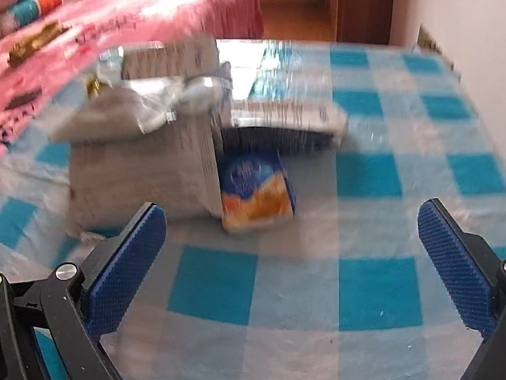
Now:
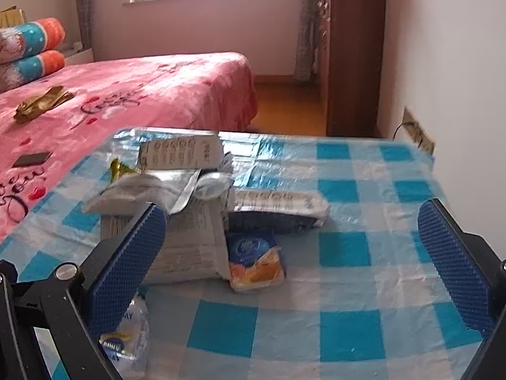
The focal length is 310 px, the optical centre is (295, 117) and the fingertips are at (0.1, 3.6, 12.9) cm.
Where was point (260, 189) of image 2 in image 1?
[263, 100]
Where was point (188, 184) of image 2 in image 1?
[172, 96]
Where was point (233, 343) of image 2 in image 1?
[226, 305]
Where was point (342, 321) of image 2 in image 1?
[368, 273]
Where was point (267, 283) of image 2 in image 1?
[269, 221]
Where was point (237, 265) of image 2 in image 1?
[231, 196]
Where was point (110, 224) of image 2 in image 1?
[80, 155]
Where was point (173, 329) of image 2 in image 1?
[150, 286]
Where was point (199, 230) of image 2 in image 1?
[182, 152]
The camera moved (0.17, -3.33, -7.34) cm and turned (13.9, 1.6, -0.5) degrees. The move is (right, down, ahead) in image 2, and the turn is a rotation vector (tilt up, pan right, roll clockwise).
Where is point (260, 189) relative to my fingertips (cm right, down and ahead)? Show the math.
In image 1: (263, 100)
Lens distortion: too large to triangulate
Depth ≈ 38.5 cm
Right of the camera ≈ -4.4 cm
Down from the camera ≈ 9.1 cm
Offset = (right, down, depth) − fingertips = (-4.4, 9.1, 38.5) − (0.1, 3.6, 12.9) = (-4.5, 5.5, 25.6) cm
Between the fingers? no
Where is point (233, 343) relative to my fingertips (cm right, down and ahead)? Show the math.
In image 1: (226, 305)
Lens distortion: too large to triangulate
Depth ≈ 21.1 cm
Right of the camera ≈ -5.3 cm
Down from the camera ≈ 19.4 cm
Offset = (right, down, depth) − fingertips = (-5.3, 19.4, 21.1) − (0.1, 3.6, 12.9) = (-5.4, 15.8, 8.2) cm
Between the fingers? no
